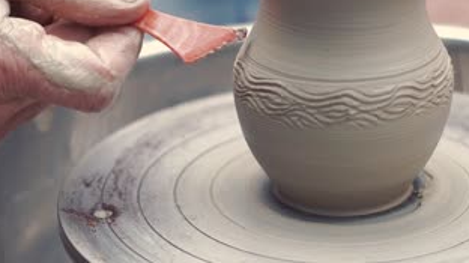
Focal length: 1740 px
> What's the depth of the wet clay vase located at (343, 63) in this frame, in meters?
Its depth is about 0.805 meters.
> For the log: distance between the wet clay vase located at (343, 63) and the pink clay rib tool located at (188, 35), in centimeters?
Approximately 8.5 centimeters.
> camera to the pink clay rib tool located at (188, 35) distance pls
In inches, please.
It's roughly 33.2 inches from the lens.
